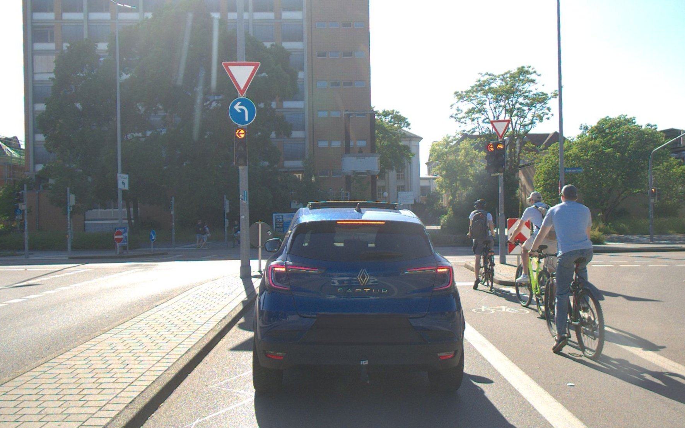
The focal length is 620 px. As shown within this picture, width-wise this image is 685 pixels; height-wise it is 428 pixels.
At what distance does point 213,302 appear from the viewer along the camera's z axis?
32.2ft

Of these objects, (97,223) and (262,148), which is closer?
(262,148)

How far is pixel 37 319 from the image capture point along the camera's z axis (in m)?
9.28

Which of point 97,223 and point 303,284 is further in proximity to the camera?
point 97,223

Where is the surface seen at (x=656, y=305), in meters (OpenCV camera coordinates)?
(5.25, 1.46, 10.33)

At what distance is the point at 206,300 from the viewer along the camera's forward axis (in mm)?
10097

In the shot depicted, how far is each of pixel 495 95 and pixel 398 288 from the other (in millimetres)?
67561

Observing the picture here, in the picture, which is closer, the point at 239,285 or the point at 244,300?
the point at 244,300

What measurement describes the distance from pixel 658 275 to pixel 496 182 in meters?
24.3

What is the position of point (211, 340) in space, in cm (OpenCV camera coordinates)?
(-145, 134, 695)

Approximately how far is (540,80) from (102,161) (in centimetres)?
4463

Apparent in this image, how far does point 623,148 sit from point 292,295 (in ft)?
139

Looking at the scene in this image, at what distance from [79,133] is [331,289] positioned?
50.2 m

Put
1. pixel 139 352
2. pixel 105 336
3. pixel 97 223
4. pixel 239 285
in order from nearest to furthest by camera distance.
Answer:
pixel 139 352
pixel 105 336
pixel 239 285
pixel 97 223

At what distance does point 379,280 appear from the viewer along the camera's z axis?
15.9 ft

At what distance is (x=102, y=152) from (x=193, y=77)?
1087 cm

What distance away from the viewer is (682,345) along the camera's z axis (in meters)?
7.29

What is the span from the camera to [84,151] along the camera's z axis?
50.0m

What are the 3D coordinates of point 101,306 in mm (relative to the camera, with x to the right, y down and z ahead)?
(-4070, 1484, 10662)

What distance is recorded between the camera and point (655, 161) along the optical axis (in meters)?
45.3

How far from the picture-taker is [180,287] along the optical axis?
1332 cm

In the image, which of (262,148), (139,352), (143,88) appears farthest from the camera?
(262,148)

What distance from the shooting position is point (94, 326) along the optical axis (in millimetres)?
8607
